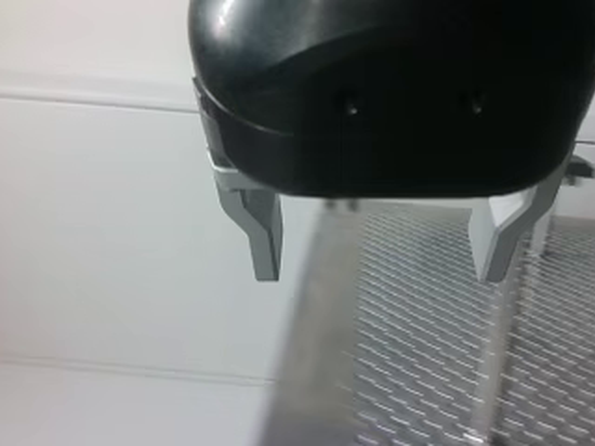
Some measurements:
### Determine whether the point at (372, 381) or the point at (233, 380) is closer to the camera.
point at (372, 381)

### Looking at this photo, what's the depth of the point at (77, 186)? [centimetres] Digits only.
134

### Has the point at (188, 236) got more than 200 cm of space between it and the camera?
nope

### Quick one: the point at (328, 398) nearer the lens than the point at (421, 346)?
yep

